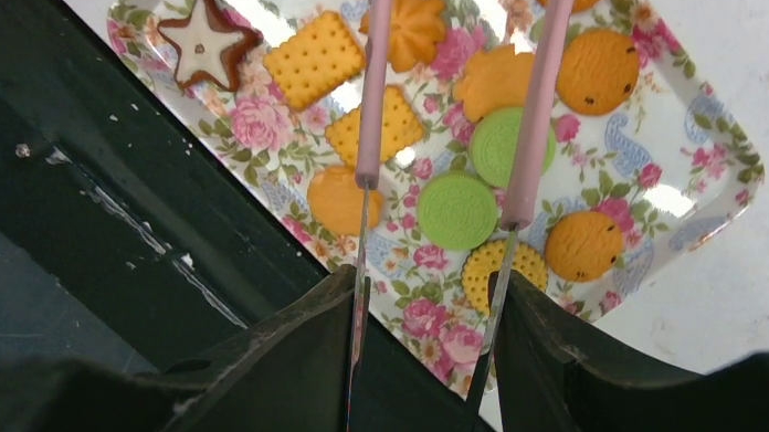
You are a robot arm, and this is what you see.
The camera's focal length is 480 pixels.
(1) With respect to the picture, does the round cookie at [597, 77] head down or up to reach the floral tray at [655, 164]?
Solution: down
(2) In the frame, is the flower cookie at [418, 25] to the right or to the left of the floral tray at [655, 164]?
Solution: left
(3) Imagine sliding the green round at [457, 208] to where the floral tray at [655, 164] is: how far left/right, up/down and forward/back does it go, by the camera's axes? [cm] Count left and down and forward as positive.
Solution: (-10.7, -2.4, -0.3)
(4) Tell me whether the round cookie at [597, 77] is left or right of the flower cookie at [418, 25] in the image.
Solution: right
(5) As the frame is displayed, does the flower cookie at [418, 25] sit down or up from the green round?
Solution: up
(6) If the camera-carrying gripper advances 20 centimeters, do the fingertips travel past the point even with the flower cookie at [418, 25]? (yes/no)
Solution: Yes
